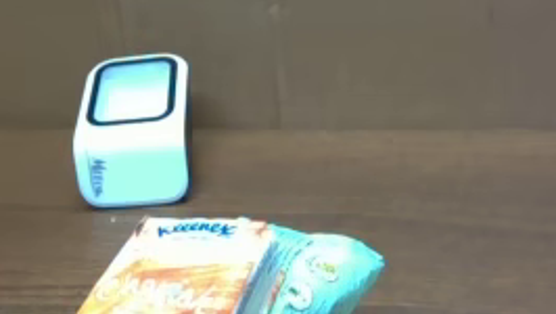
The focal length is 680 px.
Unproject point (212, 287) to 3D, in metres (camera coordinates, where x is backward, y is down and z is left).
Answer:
(-0.215, 0.042, 0.021)

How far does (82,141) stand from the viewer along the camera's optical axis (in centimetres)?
51.7

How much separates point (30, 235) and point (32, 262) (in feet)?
0.135

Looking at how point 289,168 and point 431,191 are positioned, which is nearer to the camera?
point 431,191

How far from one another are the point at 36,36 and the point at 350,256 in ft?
1.714

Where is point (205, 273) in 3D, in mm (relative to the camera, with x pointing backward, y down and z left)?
(-221, 38, 24)

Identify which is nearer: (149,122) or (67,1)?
(149,122)

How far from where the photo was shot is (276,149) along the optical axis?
61.6cm

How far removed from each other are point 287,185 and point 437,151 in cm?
12.9

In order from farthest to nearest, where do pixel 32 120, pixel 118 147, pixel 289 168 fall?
pixel 32 120 → pixel 289 168 → pixel 118 147

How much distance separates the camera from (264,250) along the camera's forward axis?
22.9 centimetres

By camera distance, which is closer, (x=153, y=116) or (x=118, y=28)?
(x=153, y=116)

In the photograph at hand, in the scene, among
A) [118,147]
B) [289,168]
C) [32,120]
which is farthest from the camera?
[32,120]

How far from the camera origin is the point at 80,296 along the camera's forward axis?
0.428 metres

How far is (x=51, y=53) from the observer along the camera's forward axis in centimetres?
68.0

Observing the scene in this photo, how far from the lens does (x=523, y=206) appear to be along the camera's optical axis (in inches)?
19.76

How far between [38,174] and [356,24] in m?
0.315

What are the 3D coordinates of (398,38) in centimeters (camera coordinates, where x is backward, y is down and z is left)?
(-60.3, -10.0, -9.8)

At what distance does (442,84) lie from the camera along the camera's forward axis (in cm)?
61.4

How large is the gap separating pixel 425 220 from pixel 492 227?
4.2cm

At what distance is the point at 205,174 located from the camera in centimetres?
58.0

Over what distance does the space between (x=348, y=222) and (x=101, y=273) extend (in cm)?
17.7

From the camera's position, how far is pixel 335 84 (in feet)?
2.076
